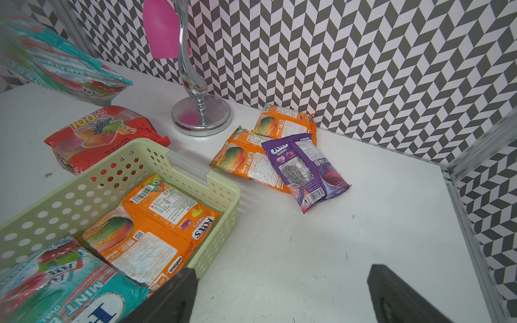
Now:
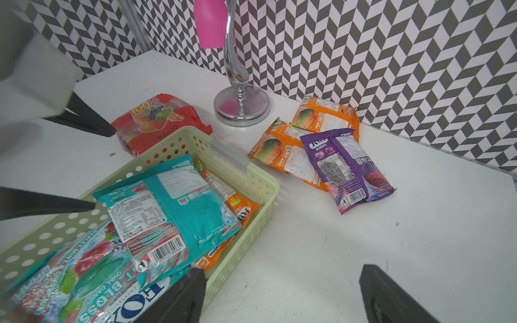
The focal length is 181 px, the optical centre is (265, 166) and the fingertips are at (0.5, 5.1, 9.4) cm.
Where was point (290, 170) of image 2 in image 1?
[253, 176]
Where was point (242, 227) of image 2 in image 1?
[204, 236]
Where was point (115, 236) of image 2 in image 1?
[53, 266]
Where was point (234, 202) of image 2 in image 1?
[196, 213]
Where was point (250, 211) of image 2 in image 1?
[213, 220]
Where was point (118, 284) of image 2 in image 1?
[56, 320]
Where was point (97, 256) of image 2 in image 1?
[28, 292]
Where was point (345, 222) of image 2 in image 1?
[307, 220]
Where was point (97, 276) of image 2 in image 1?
[27, 315]
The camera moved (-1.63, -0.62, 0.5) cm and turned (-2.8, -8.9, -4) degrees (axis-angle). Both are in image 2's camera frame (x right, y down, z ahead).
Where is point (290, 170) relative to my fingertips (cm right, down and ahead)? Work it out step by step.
In image 1: (253, 176)
Lens distortion: small
Corrected for the turn = (253, 176) rotated by (2.8, 8.9, 4) degrees = (281, 167)
Parallax in x = 281 - 290 = -9 px, too small to triangulate
Depth by eye ≈ 35.7 cm
Right of the camera = (x - centre x) × depth / focal length = (290 - 265) × 35.7 / 181 = 4.9 cm
Down from the camera = (y - centre y) × depth / focal length = (170 - 166) × 35.7 / 181 = 0.8 cm
Offset = (right, down, depth) - fingertips = (4.9, 0.8, 35.7) - (0.5, 5.1, 9.4) = (4.4, -4.3, 26.3) cm
Would the fingertips close on that exact spot? no
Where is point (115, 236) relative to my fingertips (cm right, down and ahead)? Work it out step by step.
In image 1: (53, 266)
Lens distortion: small
Corrected for the turn = (53, 266) rotated by (2.8, 8.9, 4) degrees = (108, 230)
Parallax in x = 108 - 115 = -7 px, too small to triangulate
Depth by eye ≈ 24.6 cm
Right of the camera ≈ -20.5 cm
Down from the camera ≈ 8.9 cm
Offset = (right, down, depth) - fingertips = (-20.5, 8.9, 24.6) - (0.5, 5.1, 9.4) = (-21.0, 3.8, 15.2) cm
Would the fingertips close on that exact spot? no
